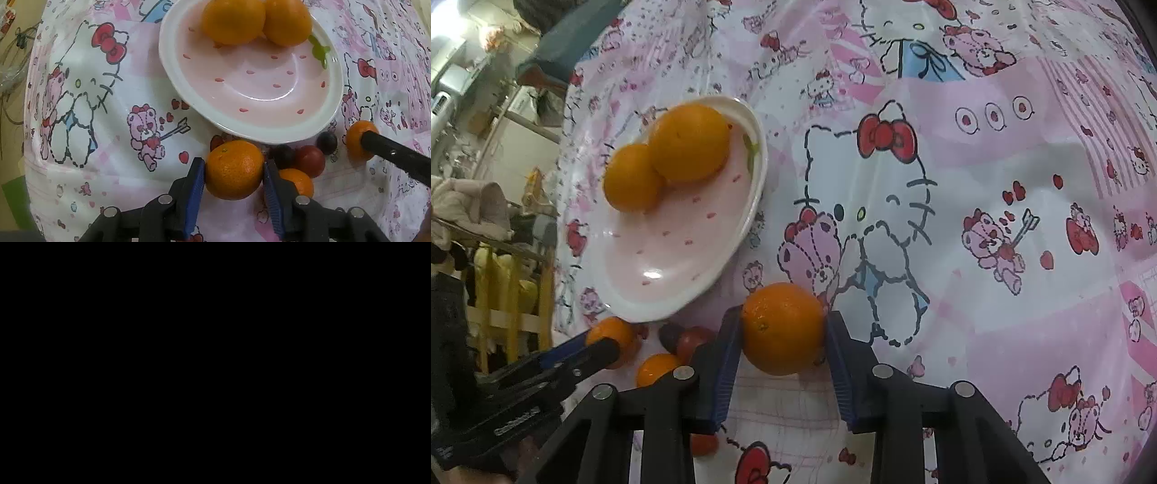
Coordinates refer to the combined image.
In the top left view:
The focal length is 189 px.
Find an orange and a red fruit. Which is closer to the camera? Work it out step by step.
Orange: at (235, 170), depth ≈ 10.9 cm
Red fruit: at (310, 161), depth ≈ 15.7 cm
Comparison: 10.9 < 15.7
Closer to the camera: orange
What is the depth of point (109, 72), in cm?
12.8
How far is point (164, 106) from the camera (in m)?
0.15
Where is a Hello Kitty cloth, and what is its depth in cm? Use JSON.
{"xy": [89, 92], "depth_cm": 12.2}
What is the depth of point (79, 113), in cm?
11.7
